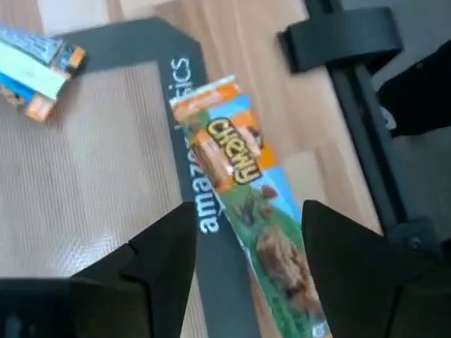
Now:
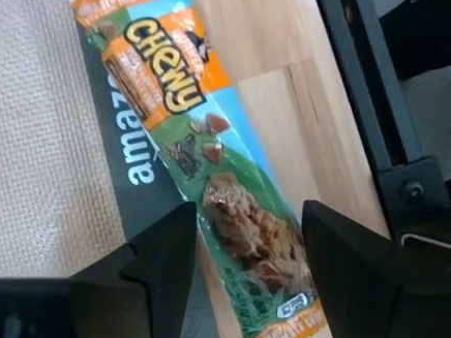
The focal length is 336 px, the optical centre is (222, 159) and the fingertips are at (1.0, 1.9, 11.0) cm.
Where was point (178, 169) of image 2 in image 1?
[239, 222]
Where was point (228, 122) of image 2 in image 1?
[277, 191]
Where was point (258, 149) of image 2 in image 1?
[297, 209]
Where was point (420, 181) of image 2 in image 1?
[419, 236]
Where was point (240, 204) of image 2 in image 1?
[285, 250]
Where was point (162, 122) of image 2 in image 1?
[231, 189]
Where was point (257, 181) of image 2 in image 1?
[297, 233]
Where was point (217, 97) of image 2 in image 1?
[270, 173]
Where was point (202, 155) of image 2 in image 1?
[258, 213]
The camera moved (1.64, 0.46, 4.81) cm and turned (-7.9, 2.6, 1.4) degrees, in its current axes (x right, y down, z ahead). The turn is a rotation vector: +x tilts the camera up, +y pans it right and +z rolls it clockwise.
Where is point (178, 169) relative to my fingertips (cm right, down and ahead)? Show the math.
In image 1: (239, 222)
Lens distortion: small
Without the rotation = (239, 222) rotated by (7.9, -2.6, -1.4) degrees = (225, 175)
Shift in x = 225 - 178 = 47 px
Pixels from centre = 225 - 222 = 3 px
Depth = (focal length * move right - pixels from centre * move ahead) / shift = (336 * 1.64 - 3 * 4.81) / 47 = (551.04 - 14.43) / 47 = 536.61 / 47 = 11.4 cm
Right of the camera = (x - centre x) * depth / focal length = (178 - 222) * 11.4 / 336 = -1.5 cm
Down from the camera = (y - centre y) * depth / focal length = (169 - 159) * 11.4 / 336 = 0.3 cm
Offset = (right, down, depth) - fingertips = (-1.5, 0.3, 11.4) - (1.0, 1.9, 11.0) = (-2.5, -1.6, 0.4) cm
Between the fingers? maybe
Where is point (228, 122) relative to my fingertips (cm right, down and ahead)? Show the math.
In image 1: (277, 191)
Lens distortion: small
Without the rotation = (277, 191) rotated by (7.9, -2.6, -1.4) degrees = (261, 143)
Shift in x = 261 - 228 = 33 px
Pixels from centre = 261 - 222 = 39 px
Depth = (focal length * move right - pixels from centre * move ahead) / shift = (336 * 1.64 - 39 * 4.81) / 33 = (551.04 - 187.59) / 33 = 363.45 / 33 = 11.0 cm
Right of the camera = (x - centre x) * depth / focal length = (228 - 222) * 11.0 / 336 = 0.2 cm
Down from the camera = (y - centre y) * depth / focal length = (122 - 159) * 11.0 / 336 = -1.2 cm
Offset = (right, down, depth) - fingertips = (0.2, -1.2, 11.0) - (1.0, 1.9, 11.0) = (-0.8, -3.1, 0.0) cm
Between the fingers? no
